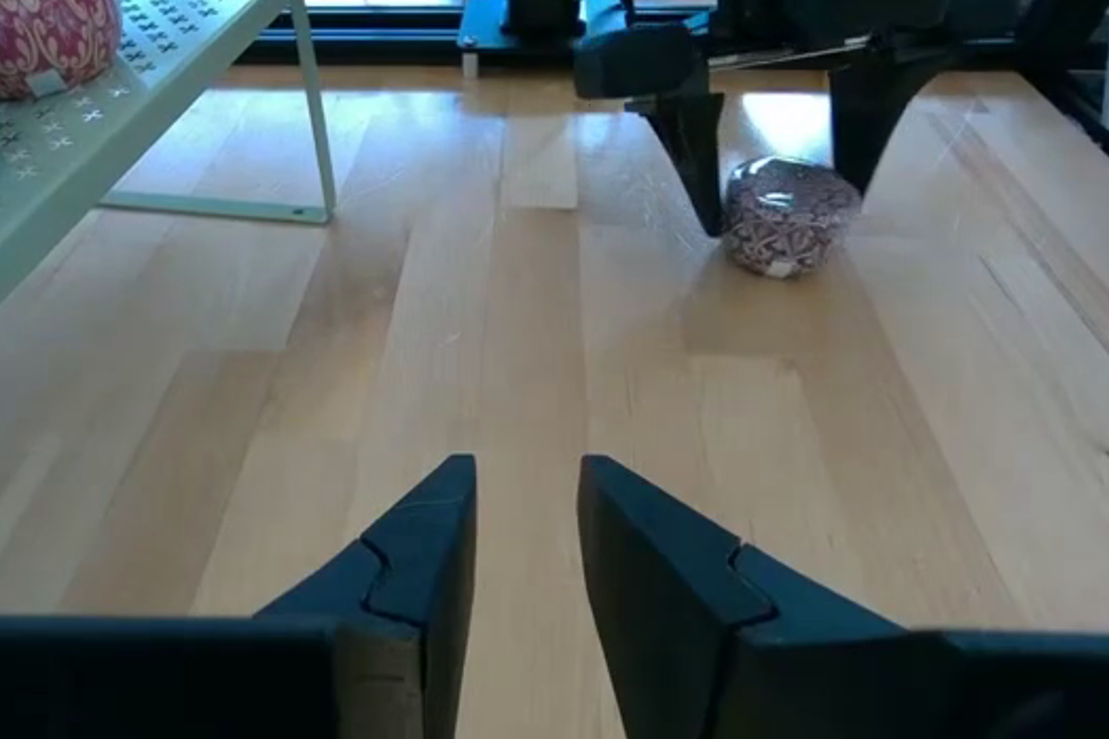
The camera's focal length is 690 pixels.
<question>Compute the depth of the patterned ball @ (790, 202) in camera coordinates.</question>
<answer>324 mm</answer>
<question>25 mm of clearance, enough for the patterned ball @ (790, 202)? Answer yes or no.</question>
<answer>no</answer>
